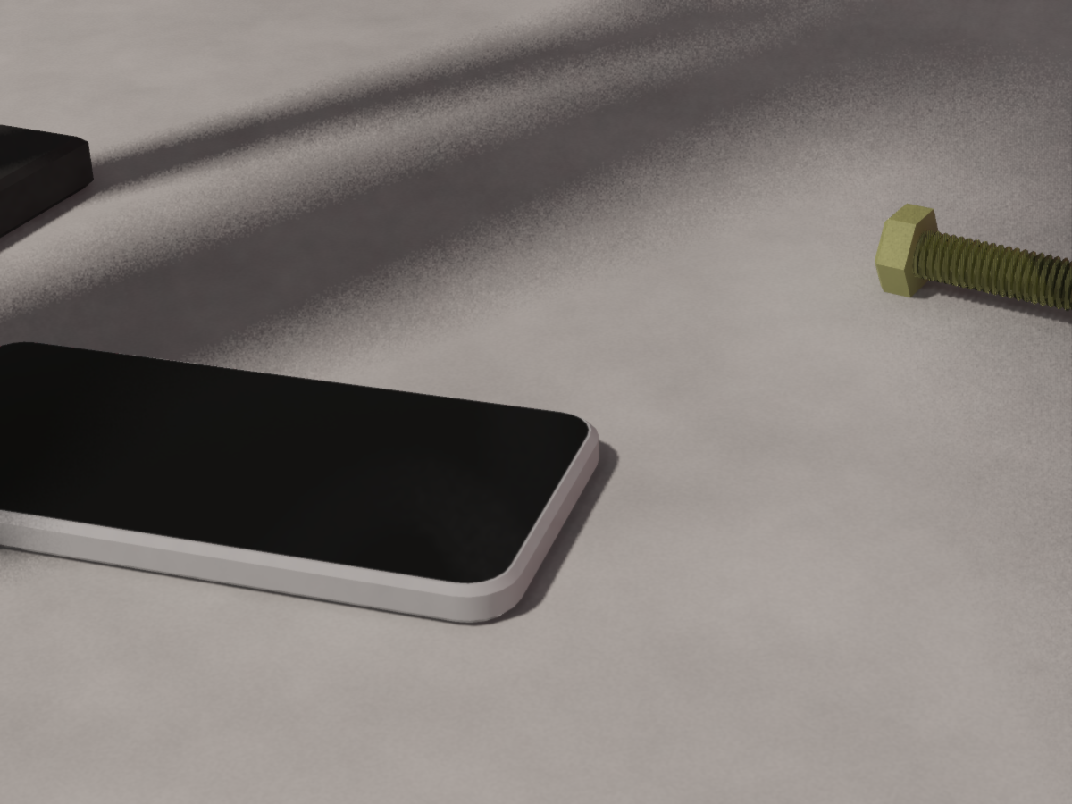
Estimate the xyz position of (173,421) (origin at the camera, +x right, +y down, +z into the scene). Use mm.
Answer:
(-74, 4, 399)

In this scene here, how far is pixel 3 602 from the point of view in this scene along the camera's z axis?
0.36 m

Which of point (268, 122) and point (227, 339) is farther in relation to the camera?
point (268, 122)

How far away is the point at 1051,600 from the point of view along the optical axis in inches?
13.76

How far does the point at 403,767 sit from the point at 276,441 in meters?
0.10

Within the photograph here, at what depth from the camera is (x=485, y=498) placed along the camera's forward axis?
1.211 ft

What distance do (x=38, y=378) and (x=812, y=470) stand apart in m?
0.17

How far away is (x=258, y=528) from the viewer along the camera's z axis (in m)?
0.36

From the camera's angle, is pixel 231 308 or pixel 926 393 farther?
pixel 231 308

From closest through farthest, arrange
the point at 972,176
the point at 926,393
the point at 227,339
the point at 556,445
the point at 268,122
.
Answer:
the point at 556,445, the point at 926,393, the point at 227,339, the point at 972,176, the point at 268,122

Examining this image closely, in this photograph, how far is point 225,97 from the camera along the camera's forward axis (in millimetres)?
595

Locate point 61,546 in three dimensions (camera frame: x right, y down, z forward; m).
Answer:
(-0.089, 0.027, 0.367)

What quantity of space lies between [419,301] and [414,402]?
66 mm

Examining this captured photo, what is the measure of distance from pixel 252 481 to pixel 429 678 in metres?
0.07

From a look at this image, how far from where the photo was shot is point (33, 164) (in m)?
0.51

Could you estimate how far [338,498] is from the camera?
1.215 feet

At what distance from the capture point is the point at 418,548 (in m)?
0.35

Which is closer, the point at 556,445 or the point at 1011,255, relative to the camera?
the point at 556,445

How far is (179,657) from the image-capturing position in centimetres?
34.1

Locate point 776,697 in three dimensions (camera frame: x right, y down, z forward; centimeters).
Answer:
(4.0, 4.9, 32.7)

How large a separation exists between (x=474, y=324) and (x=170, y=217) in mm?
106

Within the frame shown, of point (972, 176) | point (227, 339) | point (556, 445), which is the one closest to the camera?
point (556, 445)

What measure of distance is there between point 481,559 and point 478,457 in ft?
0.12
